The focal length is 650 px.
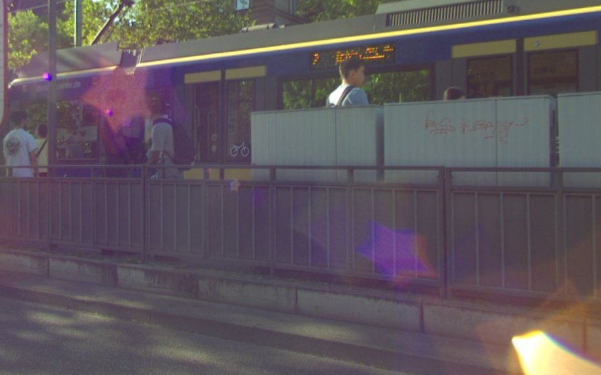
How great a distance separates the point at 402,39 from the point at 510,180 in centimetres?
443

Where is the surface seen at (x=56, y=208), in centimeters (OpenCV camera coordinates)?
(-263, 23, 673)

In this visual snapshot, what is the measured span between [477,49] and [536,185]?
4093mm

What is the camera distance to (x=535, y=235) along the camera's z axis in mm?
4761

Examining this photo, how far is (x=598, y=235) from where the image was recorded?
15.3 feet

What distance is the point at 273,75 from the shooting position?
32.1 feet

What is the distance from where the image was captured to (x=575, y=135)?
15.5 ft

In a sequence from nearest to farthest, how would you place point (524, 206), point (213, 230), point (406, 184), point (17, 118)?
point (524, 206), point (406, 184), point (213, 230), point (17, 118)

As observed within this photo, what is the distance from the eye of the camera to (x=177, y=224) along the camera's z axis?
6087 mm

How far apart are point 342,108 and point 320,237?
139 centimetres

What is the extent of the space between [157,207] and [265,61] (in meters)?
4.28

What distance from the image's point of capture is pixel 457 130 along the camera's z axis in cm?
506

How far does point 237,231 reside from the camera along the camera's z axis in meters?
5.76

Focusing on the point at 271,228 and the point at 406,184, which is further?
the point at 271,228

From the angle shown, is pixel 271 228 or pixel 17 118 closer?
pixel 271 228

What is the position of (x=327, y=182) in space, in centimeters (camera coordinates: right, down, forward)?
(20, -4, 537)

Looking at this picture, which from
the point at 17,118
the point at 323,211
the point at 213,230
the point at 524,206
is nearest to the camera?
the point at 524,206

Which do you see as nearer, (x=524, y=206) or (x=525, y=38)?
(x=524, y=206)

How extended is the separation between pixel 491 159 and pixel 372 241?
3.40 feet

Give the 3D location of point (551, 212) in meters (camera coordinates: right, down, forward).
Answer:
(1.61, 0.15, 4.72)

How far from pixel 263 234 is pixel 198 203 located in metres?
0.69

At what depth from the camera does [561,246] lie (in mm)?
4661

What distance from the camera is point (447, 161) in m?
5.10
